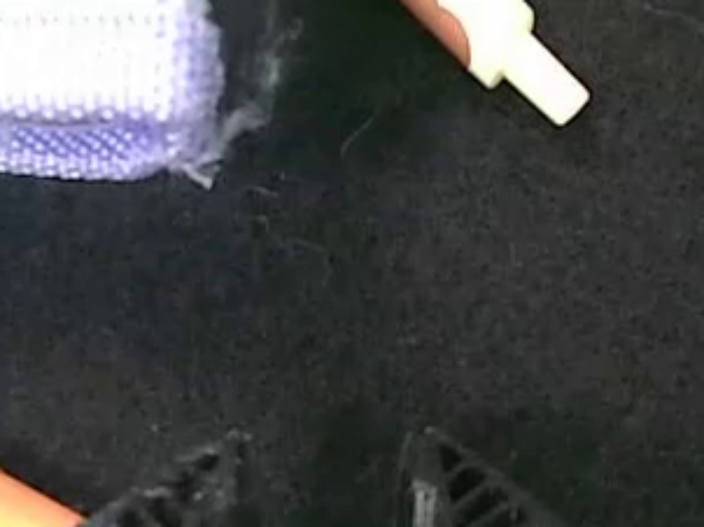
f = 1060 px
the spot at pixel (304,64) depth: 14.8 cm.
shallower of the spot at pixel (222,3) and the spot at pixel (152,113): The spot at pixel (152,113).
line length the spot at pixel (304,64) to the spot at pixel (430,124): 2.0 cm.
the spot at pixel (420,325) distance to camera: 14.4 cm.
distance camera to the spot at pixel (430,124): 14.7 cm.
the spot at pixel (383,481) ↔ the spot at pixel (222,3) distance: 7.0 cm.
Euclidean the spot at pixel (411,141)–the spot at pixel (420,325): 2.6 cm.
